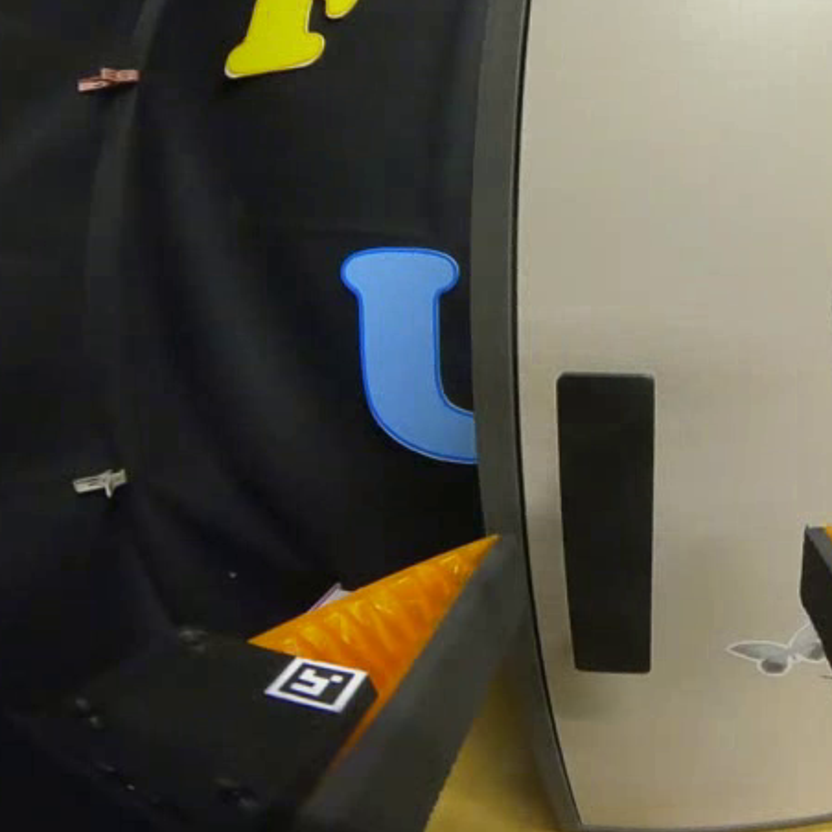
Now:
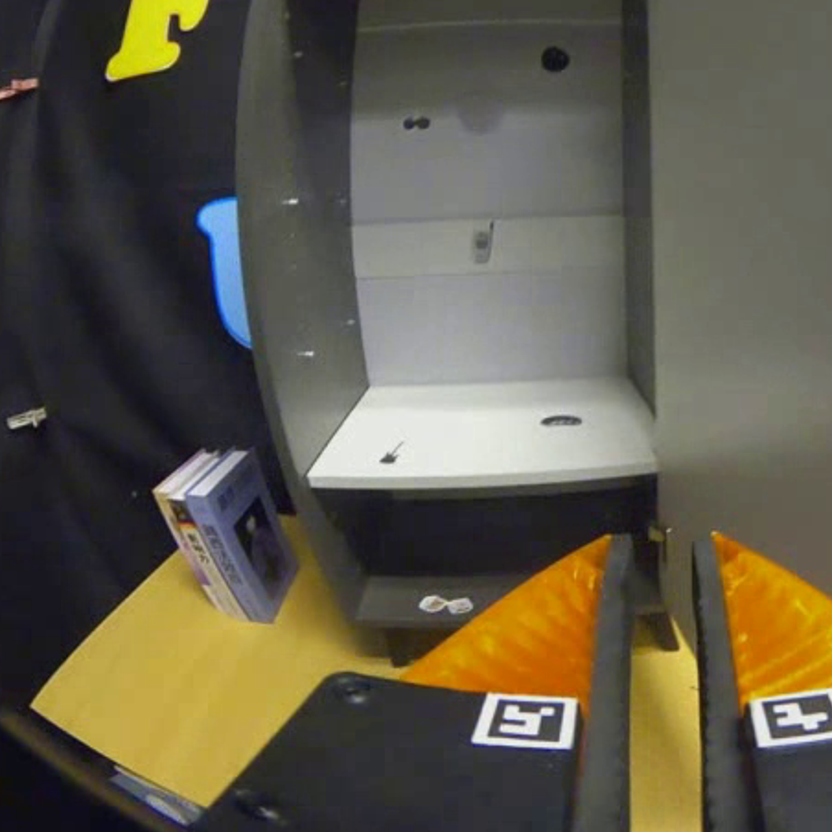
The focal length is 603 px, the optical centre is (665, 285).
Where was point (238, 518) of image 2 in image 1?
hidden
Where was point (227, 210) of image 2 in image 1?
[391, 260]
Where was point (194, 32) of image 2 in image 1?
[344, 20]
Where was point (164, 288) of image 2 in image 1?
[292, 344]
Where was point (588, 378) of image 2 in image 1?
out of view
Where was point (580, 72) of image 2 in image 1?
out of view
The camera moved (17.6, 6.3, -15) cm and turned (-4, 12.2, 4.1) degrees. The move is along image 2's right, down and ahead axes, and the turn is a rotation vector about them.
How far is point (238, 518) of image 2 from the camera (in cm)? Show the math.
Match in image 1: hidden, so can't triangulate
Depth ≈ 53.4 cm
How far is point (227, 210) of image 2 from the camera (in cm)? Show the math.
Match in image 1: (391, 260)
Lens distortion: too large to triangulate
Depth ≈ 74.2 cm
